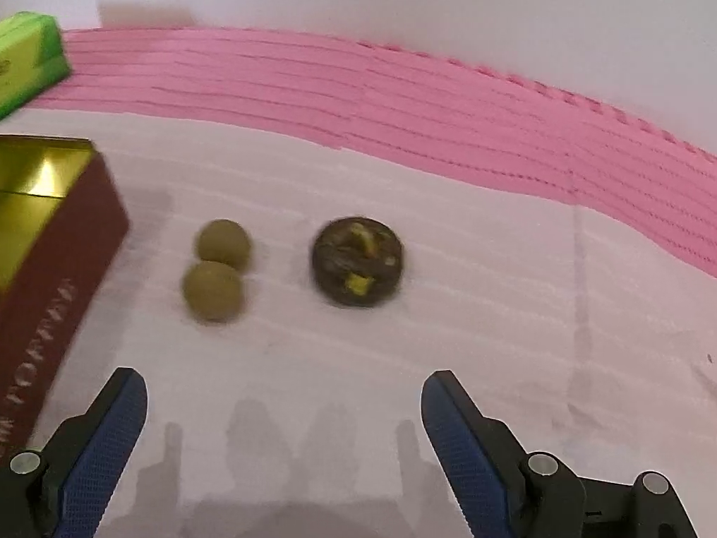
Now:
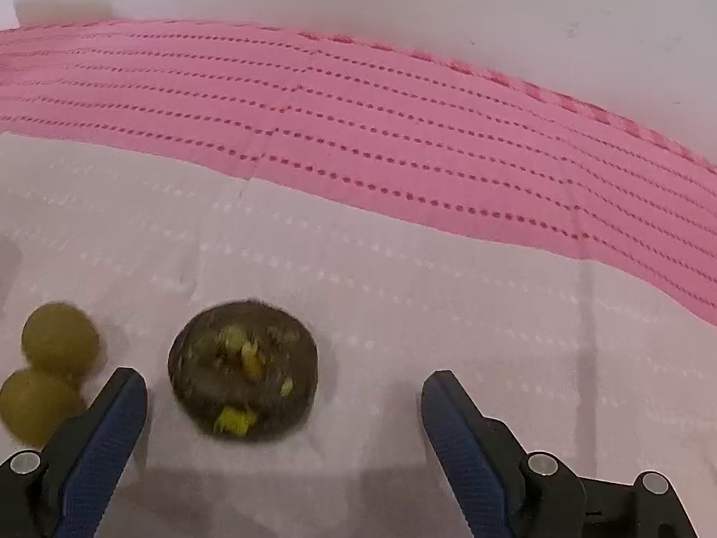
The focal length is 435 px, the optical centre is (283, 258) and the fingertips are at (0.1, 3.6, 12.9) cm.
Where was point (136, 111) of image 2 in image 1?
[240, 99]
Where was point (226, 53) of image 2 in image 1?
[303, 56]
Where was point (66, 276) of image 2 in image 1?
[213, 211]
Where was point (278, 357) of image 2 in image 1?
[384, 244]
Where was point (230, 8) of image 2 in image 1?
[296, 20]
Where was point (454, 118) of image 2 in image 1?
[481, 109]
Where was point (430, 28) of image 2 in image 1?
[462, 40]
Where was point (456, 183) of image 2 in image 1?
[483, 154]
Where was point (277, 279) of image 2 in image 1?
[370, 211]
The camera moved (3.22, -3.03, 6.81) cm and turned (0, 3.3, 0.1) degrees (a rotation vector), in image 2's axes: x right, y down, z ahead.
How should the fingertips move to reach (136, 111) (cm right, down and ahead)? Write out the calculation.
In image 1: (240, 99)
Lens distortion: too large to triangulate
Estimated depth ≈ 20.9 cm
Right of the camera ≈ -7.7 cm
Down from the camera ≈ -7.7 cm
From the fingertips = (right, down, depth) − fingertips = (-7.7, -7.7, 20.9) − (0.1, 3.6, 12.9) = (-7.8, -11.3, 8.0) cm
Is that point where the fingertips would close? no
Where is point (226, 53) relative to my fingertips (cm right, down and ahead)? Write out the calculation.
In image 1: (303, 56)
Lens distortion: too large to triangulate
Estimated depth ≈ 24.2 cm
Right of the camera ≈ -3.4 cm
Down from the camera ≈ -12.4 cm
From the fingertips = (right, down, depth) − fingertips = (-3.4, -12.4, 24.2) − (0.1, 3.6, 12.9) = (-3.5, -16.0, 11.3) cm
Is that point where the fingertips would close? no
